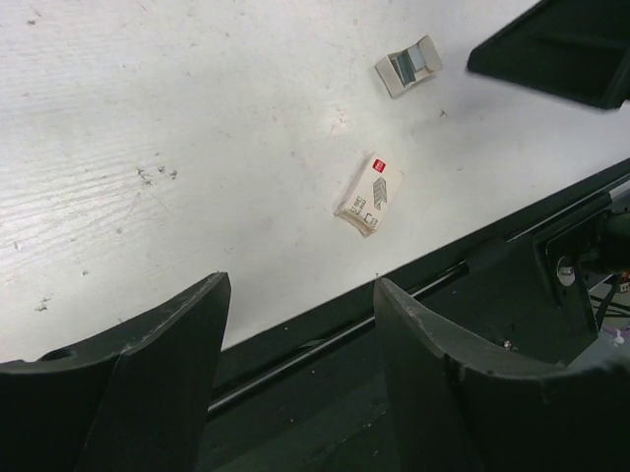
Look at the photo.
Is the small white staple box near <372, 189> located at the right of the gripper, in this picture? (yes/no) -> yes
how far forward along the tool axis is the small white staple box near <372, 189> relative to the finger tips -> 0.123 metres
